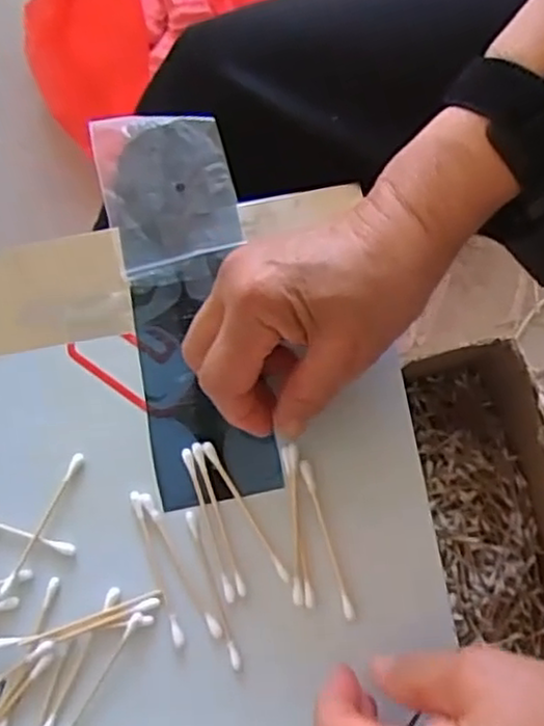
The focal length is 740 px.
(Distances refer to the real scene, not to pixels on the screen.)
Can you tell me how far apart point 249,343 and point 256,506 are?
9.7 centimetres

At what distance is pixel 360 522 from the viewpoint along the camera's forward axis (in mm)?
349

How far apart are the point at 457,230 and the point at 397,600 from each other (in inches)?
6.59

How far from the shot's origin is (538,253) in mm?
318

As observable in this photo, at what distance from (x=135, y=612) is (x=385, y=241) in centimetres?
20.1

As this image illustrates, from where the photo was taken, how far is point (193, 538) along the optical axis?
34.8cm

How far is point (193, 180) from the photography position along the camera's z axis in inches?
14.86

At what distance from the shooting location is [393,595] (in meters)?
0.338

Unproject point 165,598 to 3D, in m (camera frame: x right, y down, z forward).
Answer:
(-0.050, 0.109, 0.342)

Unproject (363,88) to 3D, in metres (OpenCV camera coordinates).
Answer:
(0.045, -0.135, 0.364)

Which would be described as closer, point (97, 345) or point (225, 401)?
point (225, 401)

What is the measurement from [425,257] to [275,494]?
13.4cm

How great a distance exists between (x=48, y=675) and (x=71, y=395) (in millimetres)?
131

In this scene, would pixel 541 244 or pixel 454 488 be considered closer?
pixel 541 244

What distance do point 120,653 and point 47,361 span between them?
0.145 meters

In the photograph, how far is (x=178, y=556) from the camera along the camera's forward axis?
346 millimetres

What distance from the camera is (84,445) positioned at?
36.1 centimetres

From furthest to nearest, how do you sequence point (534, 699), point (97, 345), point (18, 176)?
point (18, 176), point (97, 345), point (534, 699)

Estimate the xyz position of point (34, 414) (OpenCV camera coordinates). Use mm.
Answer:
(-119, 26, 367)

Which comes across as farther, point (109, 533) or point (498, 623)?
point (498, 623)

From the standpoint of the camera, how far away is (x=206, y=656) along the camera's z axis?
336 millimetres

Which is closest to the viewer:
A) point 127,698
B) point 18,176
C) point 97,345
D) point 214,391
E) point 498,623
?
point 214,391

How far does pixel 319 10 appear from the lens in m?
0.379
